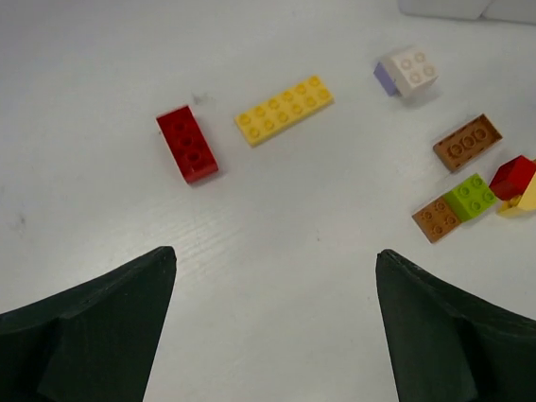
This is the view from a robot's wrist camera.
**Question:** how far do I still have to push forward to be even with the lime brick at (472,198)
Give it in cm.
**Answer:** 14 centimeters.

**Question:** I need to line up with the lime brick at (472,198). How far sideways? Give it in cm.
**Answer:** 17 centimeters right.

